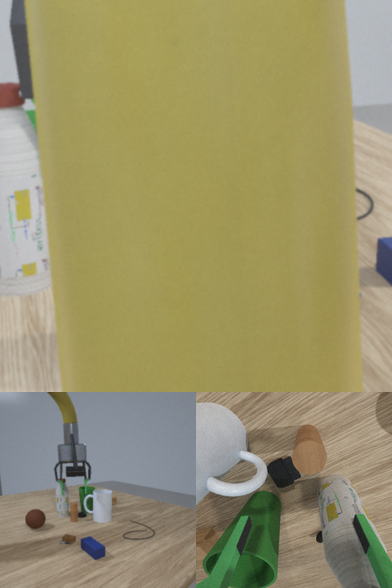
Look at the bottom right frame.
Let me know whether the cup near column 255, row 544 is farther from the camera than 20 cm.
No.
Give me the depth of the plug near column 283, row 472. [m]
0.190 m.
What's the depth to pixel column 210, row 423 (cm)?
12.3 cm.
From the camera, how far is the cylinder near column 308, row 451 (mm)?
111 mm.
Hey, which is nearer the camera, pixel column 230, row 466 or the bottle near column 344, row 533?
The bottle near column 344, row 533.
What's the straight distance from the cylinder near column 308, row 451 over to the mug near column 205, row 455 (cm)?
7.3 cm.
